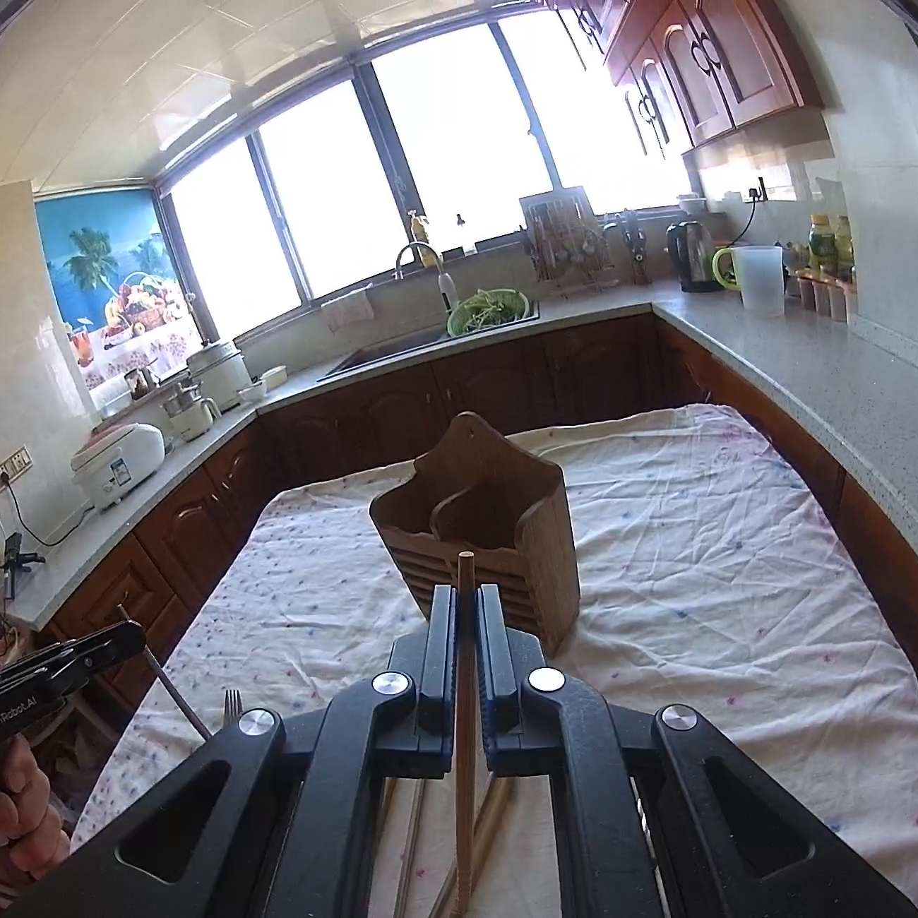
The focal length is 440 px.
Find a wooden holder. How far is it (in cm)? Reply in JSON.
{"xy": [480, 495], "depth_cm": 34.4}
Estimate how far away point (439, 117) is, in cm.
144.9
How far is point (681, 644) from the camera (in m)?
0.297
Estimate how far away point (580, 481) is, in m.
0.533
